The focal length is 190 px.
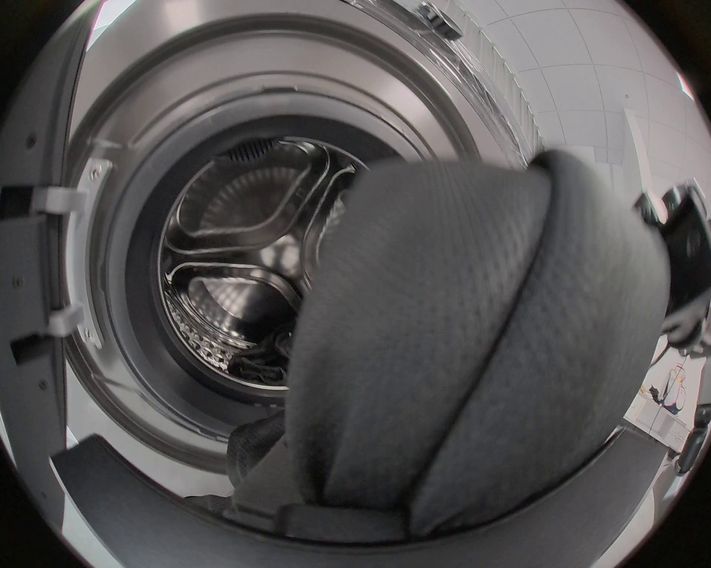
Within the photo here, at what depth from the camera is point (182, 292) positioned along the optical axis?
0.318 m

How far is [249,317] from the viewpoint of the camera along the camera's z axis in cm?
40.9

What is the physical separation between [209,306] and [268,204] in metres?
0.256

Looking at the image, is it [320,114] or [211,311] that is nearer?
[320,114]

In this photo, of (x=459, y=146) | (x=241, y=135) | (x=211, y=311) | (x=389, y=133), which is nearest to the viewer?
(x=241, y=135)

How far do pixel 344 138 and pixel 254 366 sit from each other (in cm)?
30.5

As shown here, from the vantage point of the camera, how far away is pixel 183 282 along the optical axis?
1.040ft

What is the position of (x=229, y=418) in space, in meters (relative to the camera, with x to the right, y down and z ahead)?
(-0.125, 0.134, 0.143)

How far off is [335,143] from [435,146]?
0.307 feet

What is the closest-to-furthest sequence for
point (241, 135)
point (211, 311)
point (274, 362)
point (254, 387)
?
point (241, 135) < point (254, 387) < point (274, 362) < point (211, 311)

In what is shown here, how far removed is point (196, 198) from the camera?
0.288 metres

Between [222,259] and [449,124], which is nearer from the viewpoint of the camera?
[449,124]

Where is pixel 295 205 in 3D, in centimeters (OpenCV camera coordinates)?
(-12.3, -15.9, 36.7)

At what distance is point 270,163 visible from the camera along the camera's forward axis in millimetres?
342

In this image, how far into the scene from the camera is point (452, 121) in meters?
0.142

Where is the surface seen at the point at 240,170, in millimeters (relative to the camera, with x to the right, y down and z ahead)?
(-234, -230, 319)

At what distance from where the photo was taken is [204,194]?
0.972 ft

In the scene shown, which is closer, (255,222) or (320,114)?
(320,114)

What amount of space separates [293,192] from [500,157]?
36.3 cm

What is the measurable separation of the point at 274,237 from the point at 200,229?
15.3 cm

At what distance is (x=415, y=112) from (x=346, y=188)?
0.303m

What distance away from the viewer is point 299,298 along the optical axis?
42.7 cm

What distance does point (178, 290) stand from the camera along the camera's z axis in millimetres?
313
